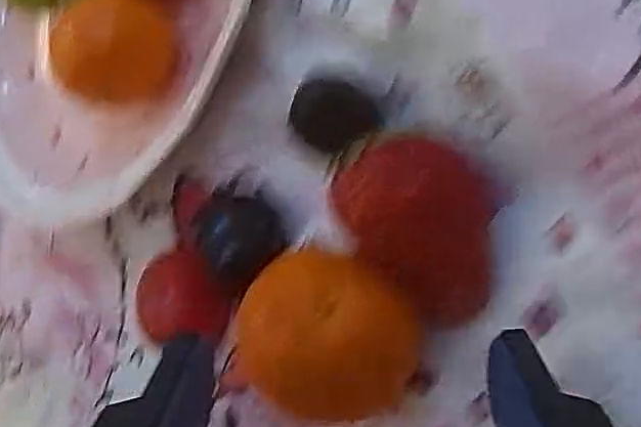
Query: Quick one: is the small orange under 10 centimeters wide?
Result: Yes
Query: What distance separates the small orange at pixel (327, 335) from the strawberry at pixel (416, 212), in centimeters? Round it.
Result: 3 centimeters
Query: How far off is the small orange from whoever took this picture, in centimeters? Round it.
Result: 13 centimeters
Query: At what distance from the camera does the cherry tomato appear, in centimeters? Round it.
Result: 17 centimeters
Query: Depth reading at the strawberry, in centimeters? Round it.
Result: 13 centimeters
